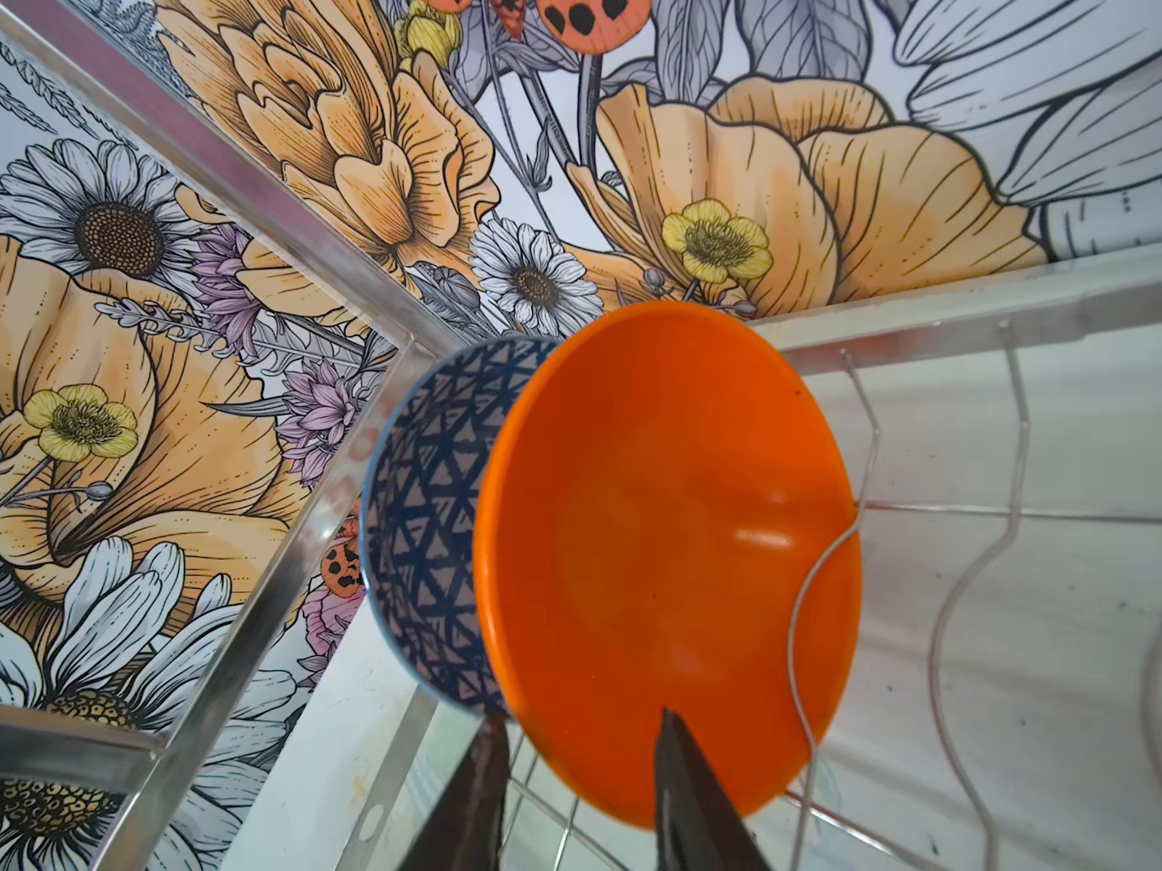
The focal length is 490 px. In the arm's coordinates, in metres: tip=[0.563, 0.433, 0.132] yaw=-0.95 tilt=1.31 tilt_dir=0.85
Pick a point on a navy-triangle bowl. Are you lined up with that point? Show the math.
Navy-triangle bowl: at (423, 528)
Where the gripper would land if lowered vertically: (573, 740)
Offset right in the picture ≈ -0.038 m
Offset up in the picture ≈ 0.054 m
Picture right, in the arm's axes = (cos(yaw), sin(yaw)) = (cos(-0.95), sin(-0.95)) = (0.582, -0.813)
Picture up, in the arm's axes = (-sin(yaw), cos(yaw)) = (0.813, 0.582)
Move = offset right · picture right + offset up · picture up = -0.038 · (0.582, -0.813) + 0.054 · (0.813, 0.582) = (0.022, 0.062) m
Goal = tip + move = (0.563, 0.433) + (0.022, 0.062) = (0.585, 0.495) m
Length of the move = √(0.022² + 0.062²) = 0.066 m
Lined up (within 0.02 m)? 0.066 ≥ 0.02, so no
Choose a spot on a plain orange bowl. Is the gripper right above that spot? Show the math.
Plain orange bowl: at (651, 543)
Where the gripper would land if lowered vertically: (573, 740)
Offset right in the picture ≈ 0.012 m
Offset up in the picture ≈ 0.047 m
Picture right, in the arm's axes = (cos(yaw), sin(yaw)) = (cos(-0.95), sin(-0.95)) = (0.582, -0.813)
Picture up, in the arm's axes = (-sin(yaw), cos(yaw)) = (0.813, 0.582)
Move = offset right · picture right + offset up · picture up = 0.012 · (0.582, -0.813) + 0.047 · (0.813, 0.582) = (0.045, 0.018) m
Goal = tip + move = (0.563, 0.433) + (0.045, 0.018) = (0.608, 0.451) m
Length of the move = √(0.045² + 0.018²) = 0.048 m
Lined up (within 0.02 m)? 0.048 ≥ 0.02, so no
